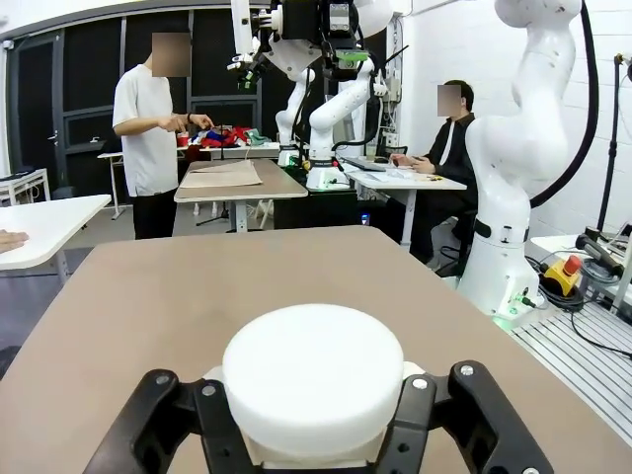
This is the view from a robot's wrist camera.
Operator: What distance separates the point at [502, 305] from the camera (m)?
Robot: 0.64 m
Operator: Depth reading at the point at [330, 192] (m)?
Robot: 1.68 m
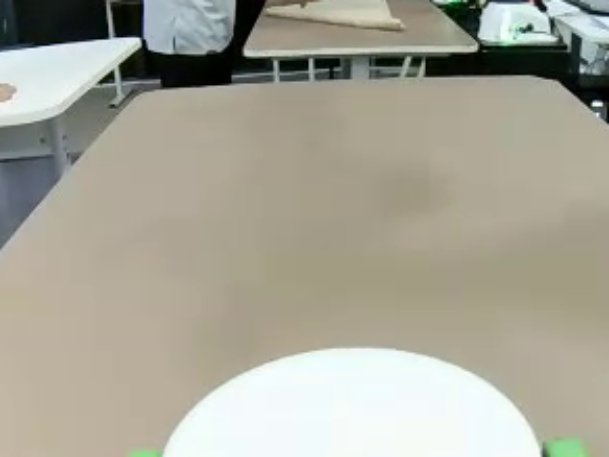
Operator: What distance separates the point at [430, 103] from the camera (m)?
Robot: 0.91 m
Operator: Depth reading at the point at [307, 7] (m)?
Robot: 2.42 m
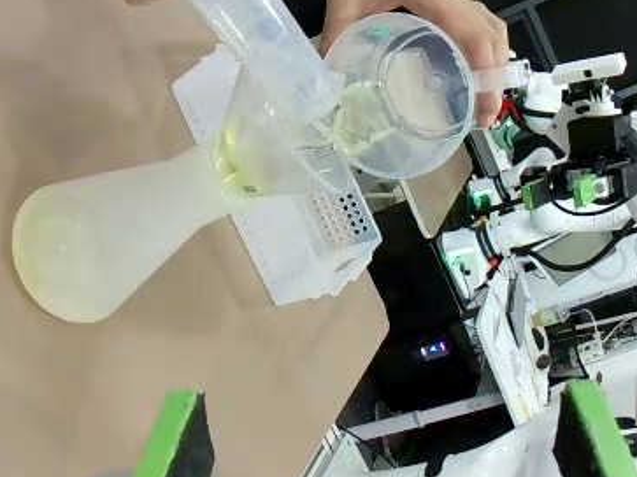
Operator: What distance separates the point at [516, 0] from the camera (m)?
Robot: 4.40 m
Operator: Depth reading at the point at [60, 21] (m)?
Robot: 0.53 m
